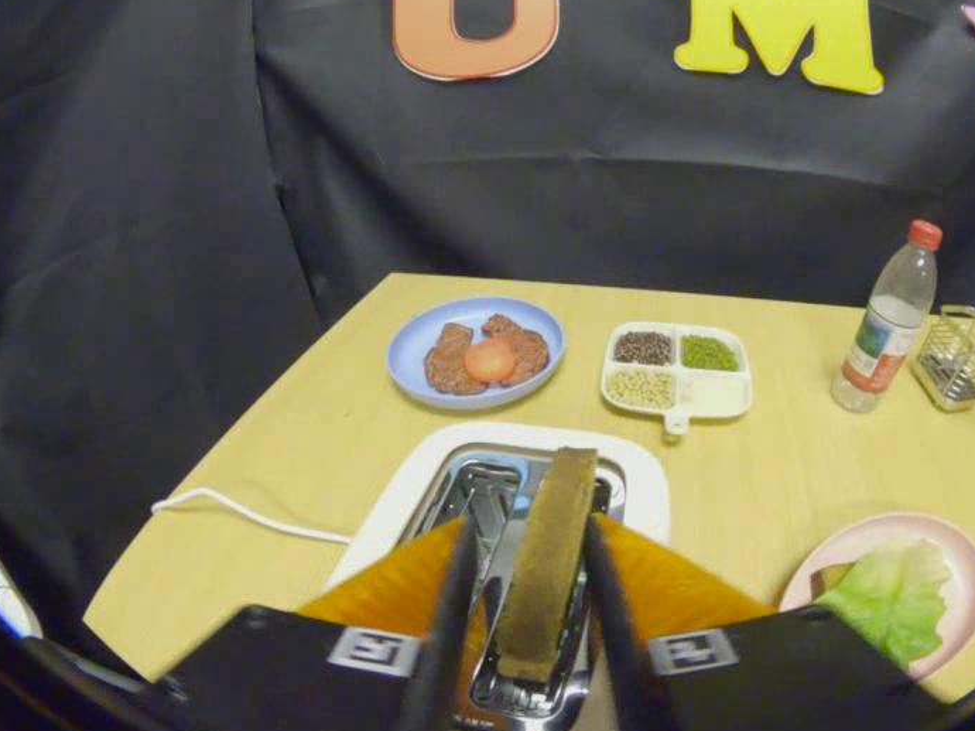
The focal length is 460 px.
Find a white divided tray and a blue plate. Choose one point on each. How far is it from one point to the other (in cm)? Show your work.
White divided tray: at (708, 390), depth ≈ 43.9 cm
Blue plate: at (475, 308), depth ≈ 56.9 cm
Difference in the image plane ≈ 27.3 cm
Depth difference = 56.9 - 43.9 = 13.0 cm
Distance = sqrt(difference in the image plane^2 + depth difference^2) = sqrt(27.3^2 + 13.0^2) = 30.2 cm
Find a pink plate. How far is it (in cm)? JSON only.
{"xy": [858, 539], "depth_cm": 24.8}
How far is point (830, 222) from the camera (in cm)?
64.8
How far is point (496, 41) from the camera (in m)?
0.565
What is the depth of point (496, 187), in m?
0.699
